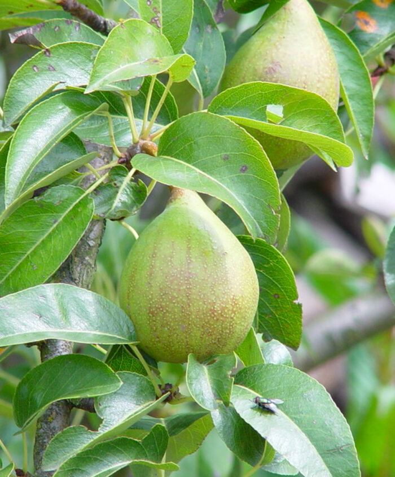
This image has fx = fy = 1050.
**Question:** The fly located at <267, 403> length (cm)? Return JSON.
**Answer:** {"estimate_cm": 1.1}

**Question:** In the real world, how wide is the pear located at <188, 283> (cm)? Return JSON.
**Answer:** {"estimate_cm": 5.1}

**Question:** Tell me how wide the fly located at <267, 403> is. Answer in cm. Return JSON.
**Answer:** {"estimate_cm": 0.4}

